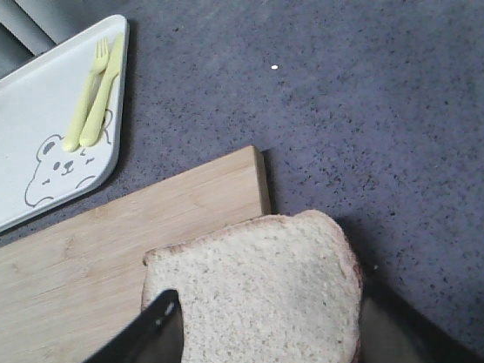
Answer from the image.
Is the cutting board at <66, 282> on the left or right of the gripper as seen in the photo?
Left.
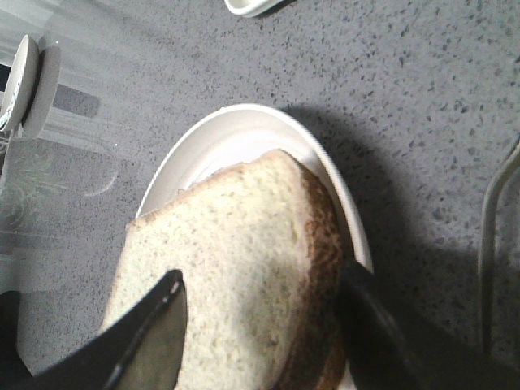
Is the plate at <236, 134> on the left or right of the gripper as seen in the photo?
Left.
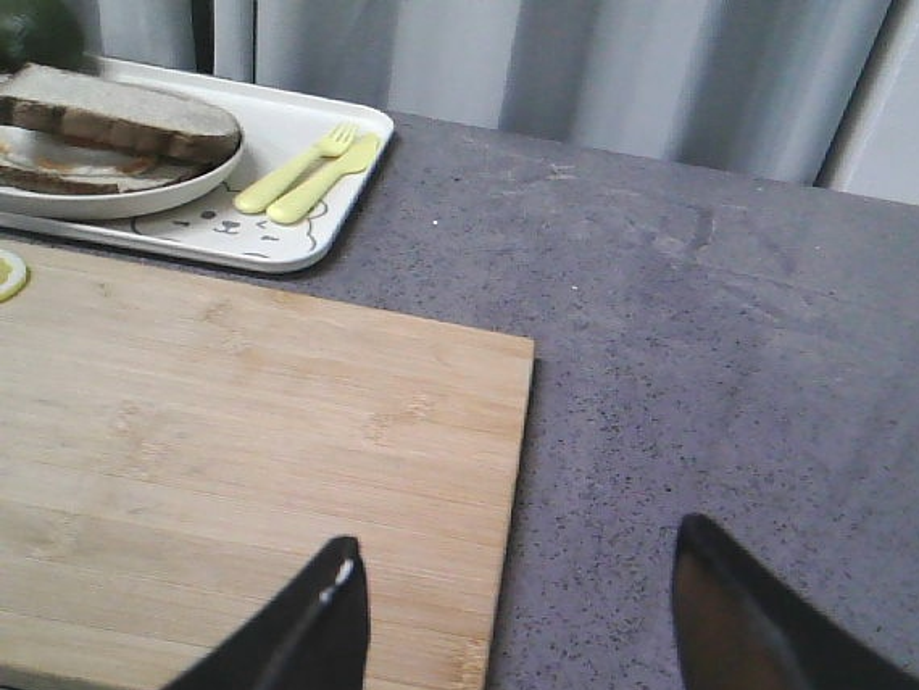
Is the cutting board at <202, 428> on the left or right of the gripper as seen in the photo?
Left.
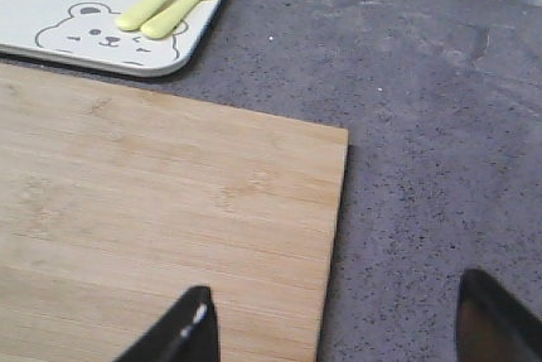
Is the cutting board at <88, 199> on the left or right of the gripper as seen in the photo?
Left.
